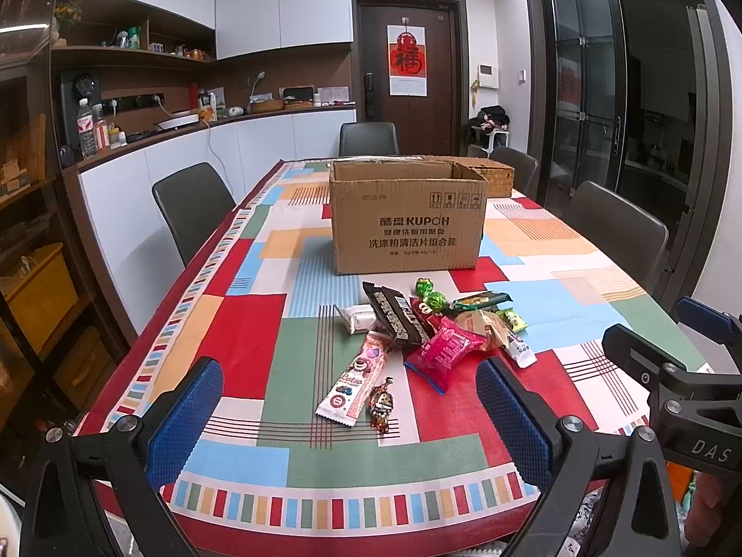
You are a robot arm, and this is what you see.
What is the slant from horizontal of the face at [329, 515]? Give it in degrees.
0
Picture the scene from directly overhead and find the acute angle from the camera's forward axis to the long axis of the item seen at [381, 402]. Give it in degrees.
1
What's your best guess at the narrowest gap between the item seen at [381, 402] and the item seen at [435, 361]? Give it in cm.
3.3
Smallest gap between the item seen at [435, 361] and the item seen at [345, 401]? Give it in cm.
2.3
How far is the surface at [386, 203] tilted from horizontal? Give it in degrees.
88
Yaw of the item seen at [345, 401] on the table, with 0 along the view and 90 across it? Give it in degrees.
24
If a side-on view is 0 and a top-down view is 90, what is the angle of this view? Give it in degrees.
33
